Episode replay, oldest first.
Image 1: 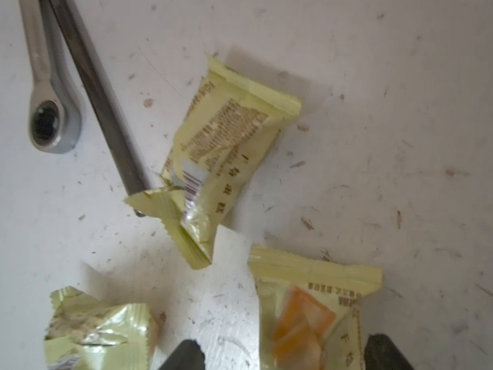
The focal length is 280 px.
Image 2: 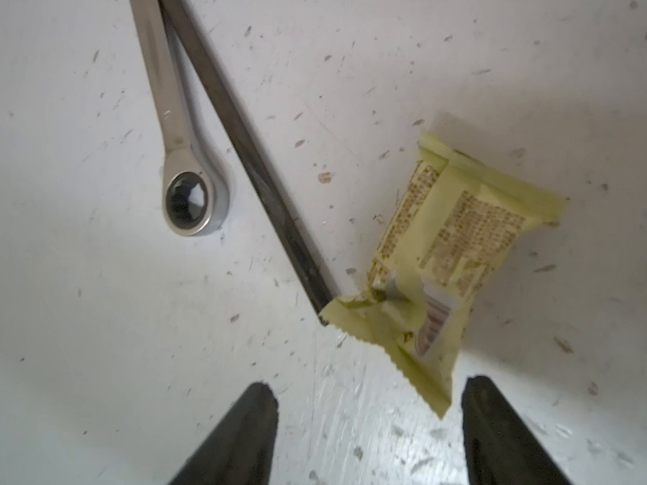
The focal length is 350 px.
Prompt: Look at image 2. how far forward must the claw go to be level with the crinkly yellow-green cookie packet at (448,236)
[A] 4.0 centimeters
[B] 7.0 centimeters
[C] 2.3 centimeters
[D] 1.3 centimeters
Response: A

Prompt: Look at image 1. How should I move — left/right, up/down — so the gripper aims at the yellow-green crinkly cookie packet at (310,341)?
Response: 1.1 centimeters right, 0.3 centimeters up

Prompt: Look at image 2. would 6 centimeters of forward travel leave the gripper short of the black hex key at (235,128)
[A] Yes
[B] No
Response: A

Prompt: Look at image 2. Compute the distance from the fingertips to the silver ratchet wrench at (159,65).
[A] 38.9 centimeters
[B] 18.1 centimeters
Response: B

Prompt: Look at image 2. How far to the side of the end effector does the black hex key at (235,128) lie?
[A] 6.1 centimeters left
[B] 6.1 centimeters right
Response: A

